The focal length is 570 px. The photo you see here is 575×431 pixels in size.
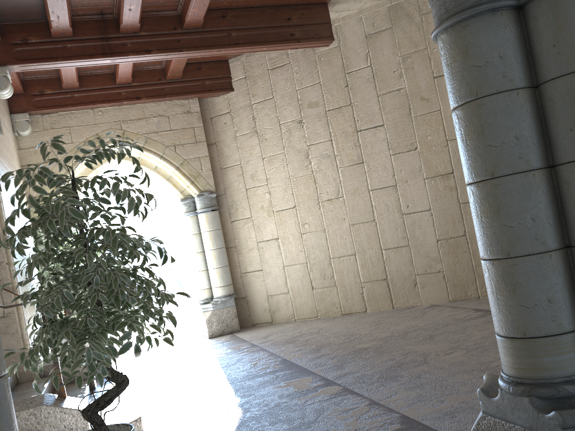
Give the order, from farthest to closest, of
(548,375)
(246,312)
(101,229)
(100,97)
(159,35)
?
(246,312)
(100,97)
(159,35)
(101,229)
(548,375)

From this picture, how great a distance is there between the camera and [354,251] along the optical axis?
657 centimetres

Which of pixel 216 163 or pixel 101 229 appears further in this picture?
pixel 216 163

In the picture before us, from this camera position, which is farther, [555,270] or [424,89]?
[424,89]

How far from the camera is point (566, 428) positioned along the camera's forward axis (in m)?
1.50

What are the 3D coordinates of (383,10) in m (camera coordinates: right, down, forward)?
(1.05, -2.23, 6.29)

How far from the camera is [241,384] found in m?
4.23

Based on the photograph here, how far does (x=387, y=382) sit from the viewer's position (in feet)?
11.6

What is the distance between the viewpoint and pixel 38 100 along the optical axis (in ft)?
21.2

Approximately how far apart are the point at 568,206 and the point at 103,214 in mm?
1883

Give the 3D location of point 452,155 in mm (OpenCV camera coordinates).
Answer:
(1735, -628, 6040)

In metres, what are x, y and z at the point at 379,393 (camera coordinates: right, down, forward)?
(0.54, 1.05, 3.34)

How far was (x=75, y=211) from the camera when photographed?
7.29 feet

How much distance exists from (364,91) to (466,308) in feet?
8.56

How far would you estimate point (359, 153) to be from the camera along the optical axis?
648 cm

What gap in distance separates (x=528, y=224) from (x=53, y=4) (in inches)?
166

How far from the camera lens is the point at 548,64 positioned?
1573mm

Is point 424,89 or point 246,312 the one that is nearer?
point 424,89

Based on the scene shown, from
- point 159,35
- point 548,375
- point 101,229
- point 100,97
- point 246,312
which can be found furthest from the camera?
point 246,312

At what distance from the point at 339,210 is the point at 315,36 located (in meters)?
1.94

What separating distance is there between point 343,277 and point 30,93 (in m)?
4.09

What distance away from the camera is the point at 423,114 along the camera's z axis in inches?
242

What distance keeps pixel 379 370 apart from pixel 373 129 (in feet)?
10.6
